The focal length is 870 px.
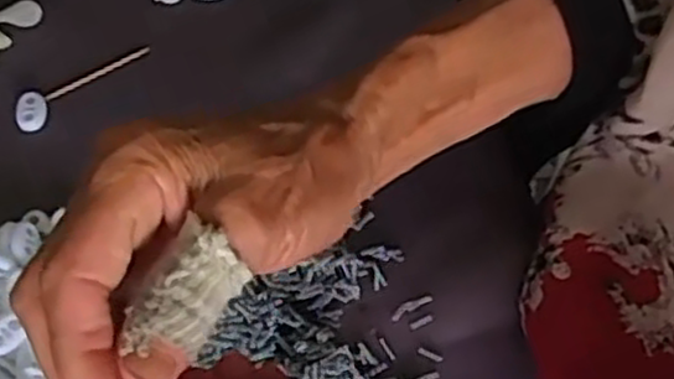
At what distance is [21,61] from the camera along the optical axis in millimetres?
485

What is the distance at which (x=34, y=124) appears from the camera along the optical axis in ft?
1.531

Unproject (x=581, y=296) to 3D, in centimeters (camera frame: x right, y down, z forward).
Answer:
(10.6, 4.7, 37.5)

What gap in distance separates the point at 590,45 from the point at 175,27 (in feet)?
0.778

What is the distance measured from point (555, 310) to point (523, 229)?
0.064m

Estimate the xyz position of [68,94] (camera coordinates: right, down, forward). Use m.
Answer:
(-0.146, -0.050, 0.477)

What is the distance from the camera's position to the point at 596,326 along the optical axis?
1.199 ft

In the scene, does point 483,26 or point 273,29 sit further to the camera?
point 273,29

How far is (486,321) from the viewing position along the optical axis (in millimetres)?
408

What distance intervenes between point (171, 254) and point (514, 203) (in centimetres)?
24.9

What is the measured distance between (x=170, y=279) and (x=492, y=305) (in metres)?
0.222

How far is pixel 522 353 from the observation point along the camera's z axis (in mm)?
399

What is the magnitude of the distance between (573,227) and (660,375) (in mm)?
79

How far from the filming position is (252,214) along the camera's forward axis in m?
0.231

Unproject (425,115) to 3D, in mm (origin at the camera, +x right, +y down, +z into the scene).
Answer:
(30, -24, 302)

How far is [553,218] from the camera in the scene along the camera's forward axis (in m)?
0.397

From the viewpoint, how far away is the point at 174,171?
0.233 metres

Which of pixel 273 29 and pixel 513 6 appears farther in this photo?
pixel 273 29

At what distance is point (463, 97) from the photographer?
314 millimetres

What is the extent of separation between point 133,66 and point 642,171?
272 millimetres
